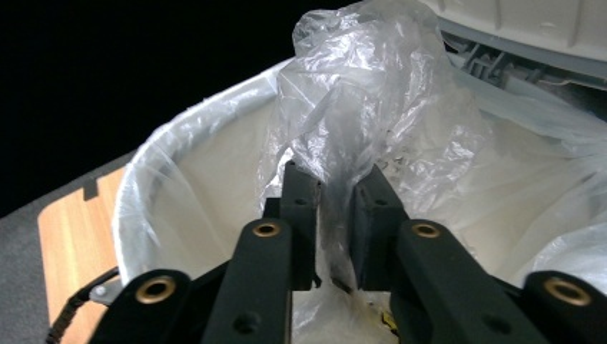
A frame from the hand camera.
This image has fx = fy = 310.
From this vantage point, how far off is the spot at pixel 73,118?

About 925 millimetres.

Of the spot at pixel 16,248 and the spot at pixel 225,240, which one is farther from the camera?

The spot at pixel 16,248.

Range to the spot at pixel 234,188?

About 226 millimetres.

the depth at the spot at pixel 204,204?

About 202 millimetres.

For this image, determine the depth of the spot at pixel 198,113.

About 182 millimetres.

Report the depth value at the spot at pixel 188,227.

About 186 millimetres.

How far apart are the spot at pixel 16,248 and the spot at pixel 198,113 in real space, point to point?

About 1486 millimetres.

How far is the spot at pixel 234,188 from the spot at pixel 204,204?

About 29 millimetres.

